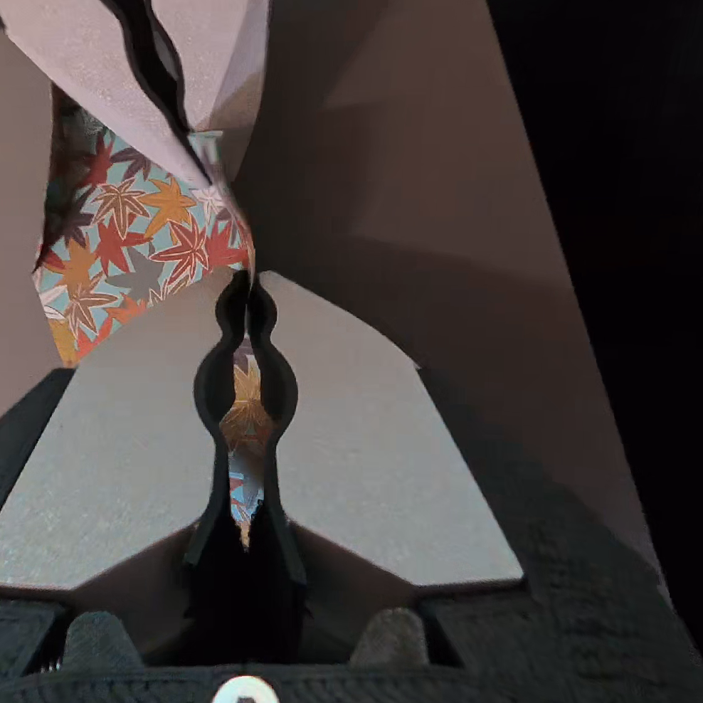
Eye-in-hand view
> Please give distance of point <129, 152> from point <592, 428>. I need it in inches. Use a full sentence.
Taking depth into account, point <129, 152> and point <592, 428> are 5.6 in apart.
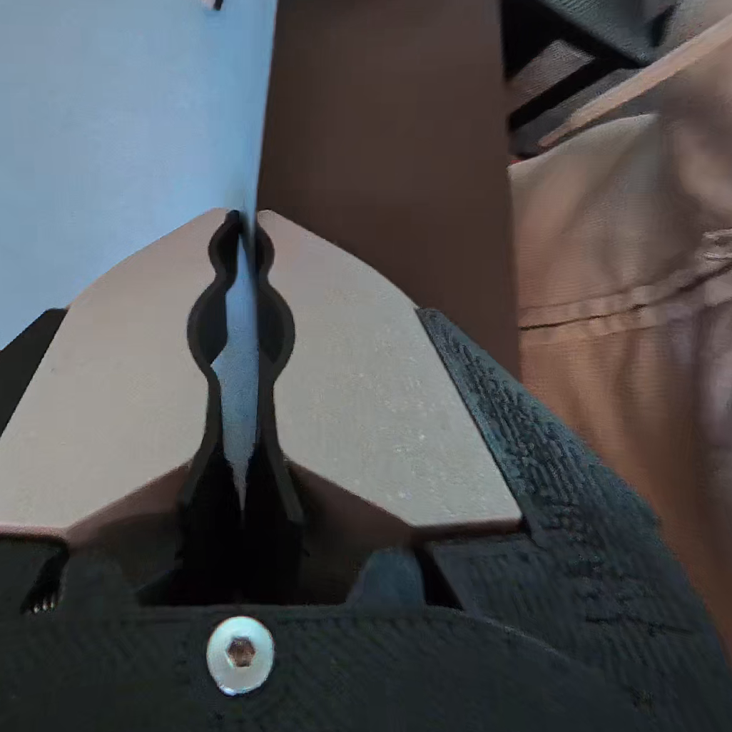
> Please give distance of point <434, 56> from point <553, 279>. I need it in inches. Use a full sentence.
Taking depth into account, point <434, 56> and point <553, 279> are 4.3 in apart.
